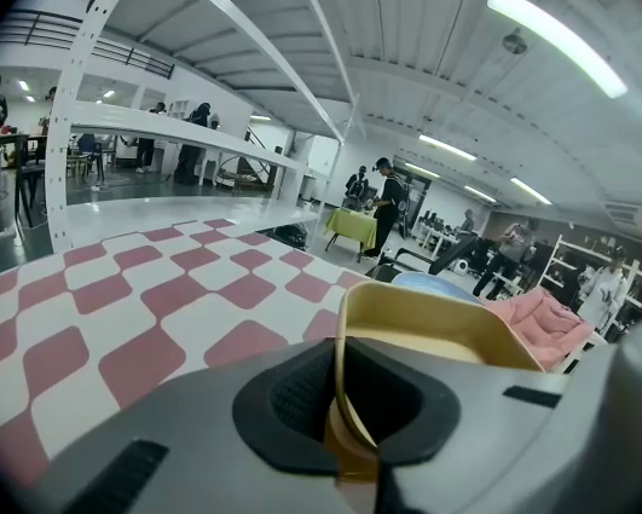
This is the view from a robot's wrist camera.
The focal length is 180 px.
Query: The spot at pixel x=359, y=258 is how far from the camera? Give it in metres.
Result: 2.69 metres
Query: Which has the larger distance to the camera, the spot at pixel x=416, y=383 or the spot at pixel x=363, y=119?
Result: The spot at pixel x=363, y=119
Query: Find the real distance, not the image one, between the spot at pixel x=363, y=119 and the spot at pixel x=486, y=189. Give it in metres.
Result: 4.08 metres
Query: What depth would a depth sensor at the camera report for the spot at pixel x=337, y=91? Give it in metres.
Result: 1.32 metres
Query: Estimate depth: the spot at pixel x=486, y=189. Give it in metres.
Result: 3.91 metres
